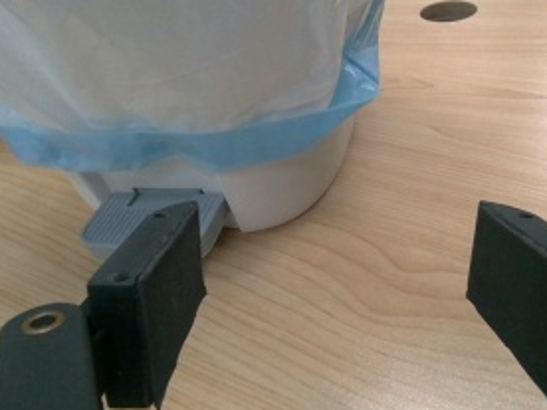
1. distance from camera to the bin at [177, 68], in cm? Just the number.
14.5
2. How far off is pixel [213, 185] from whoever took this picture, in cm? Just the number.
20.9
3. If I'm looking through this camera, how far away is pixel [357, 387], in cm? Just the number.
16.2
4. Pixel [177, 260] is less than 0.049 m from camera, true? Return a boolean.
false
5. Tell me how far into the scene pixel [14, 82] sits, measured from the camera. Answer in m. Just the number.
0.171
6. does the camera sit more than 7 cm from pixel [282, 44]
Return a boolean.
true
